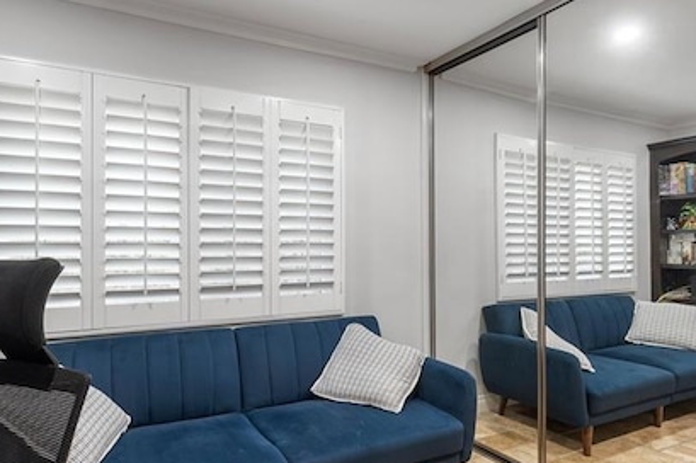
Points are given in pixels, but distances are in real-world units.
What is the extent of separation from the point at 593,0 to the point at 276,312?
236 cm

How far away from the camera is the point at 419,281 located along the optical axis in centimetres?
348

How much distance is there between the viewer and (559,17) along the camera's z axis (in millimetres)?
2704

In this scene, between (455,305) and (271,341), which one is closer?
(271,341)

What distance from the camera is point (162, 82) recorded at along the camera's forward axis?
8.24 ft

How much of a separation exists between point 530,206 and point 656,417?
1272mm

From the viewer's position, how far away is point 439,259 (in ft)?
11.5

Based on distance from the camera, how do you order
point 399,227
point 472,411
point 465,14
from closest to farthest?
point 472,411 → point 465,14 → point 399,227

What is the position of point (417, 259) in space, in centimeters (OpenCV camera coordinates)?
(49, 21, 348)

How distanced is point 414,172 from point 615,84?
131 centimetres

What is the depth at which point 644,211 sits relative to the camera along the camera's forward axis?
230 centimetres

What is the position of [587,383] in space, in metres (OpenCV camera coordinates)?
(1.31, 0.85, 2.68)

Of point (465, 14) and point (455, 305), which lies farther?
point (455, 305)

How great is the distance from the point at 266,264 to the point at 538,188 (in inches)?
64.4

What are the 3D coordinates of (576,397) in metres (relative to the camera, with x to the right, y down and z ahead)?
(1.25, 0.92, 2.68)

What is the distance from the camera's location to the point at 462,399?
2.40 m

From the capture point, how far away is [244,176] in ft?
8.96

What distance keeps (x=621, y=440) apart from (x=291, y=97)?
2709 mm

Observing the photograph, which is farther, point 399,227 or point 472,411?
point 399,227

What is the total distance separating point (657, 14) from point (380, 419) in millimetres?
2312

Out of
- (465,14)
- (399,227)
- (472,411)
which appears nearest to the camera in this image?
(472,411)

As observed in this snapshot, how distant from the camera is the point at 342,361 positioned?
2.67 m

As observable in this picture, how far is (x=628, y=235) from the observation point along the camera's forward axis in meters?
2.39
